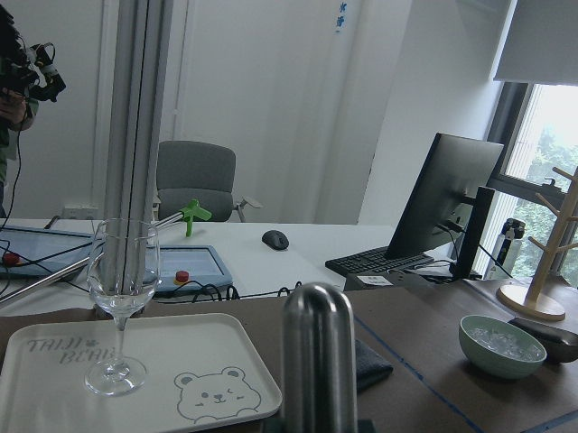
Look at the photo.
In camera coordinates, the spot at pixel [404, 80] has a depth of 234 centimeters.
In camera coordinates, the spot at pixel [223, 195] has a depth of 241 centimeters.
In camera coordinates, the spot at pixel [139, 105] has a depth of 55 centimeters.
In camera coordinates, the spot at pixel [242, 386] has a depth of 54 centimeters.
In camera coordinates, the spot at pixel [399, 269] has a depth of 131 centimeters.
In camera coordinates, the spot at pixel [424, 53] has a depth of 235 centimeters.
